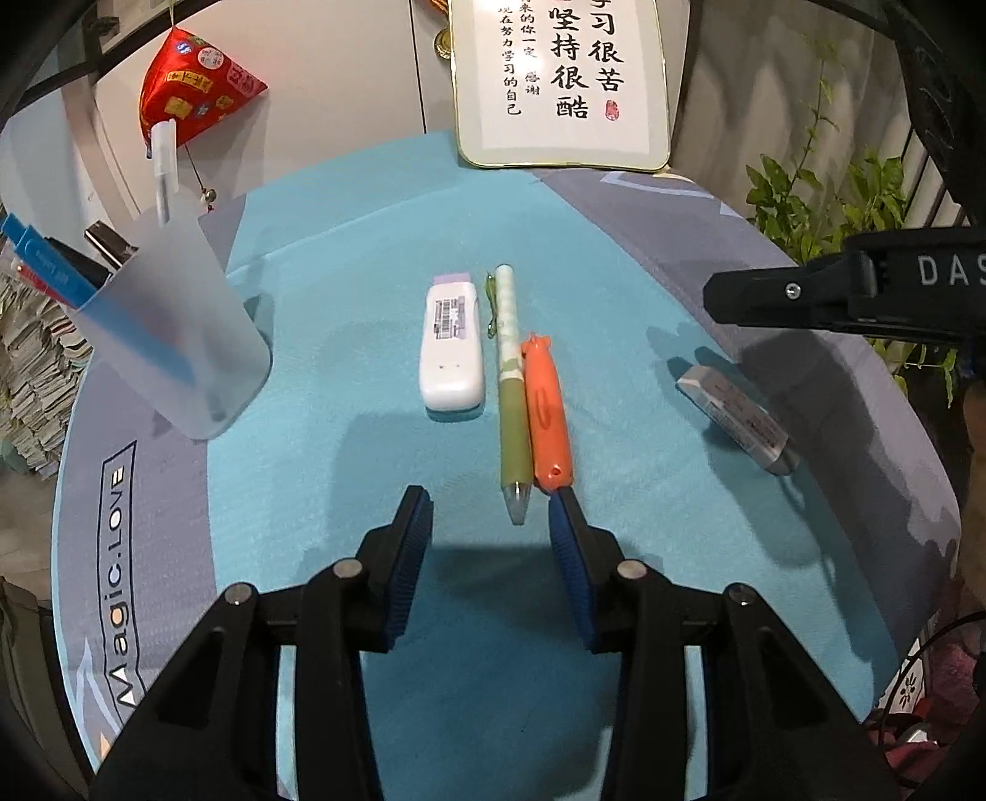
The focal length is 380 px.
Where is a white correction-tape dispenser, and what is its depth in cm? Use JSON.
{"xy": [450, 368], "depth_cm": 13.6}
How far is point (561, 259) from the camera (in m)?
0.200
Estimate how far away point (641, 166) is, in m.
0.270
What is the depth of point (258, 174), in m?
0.435
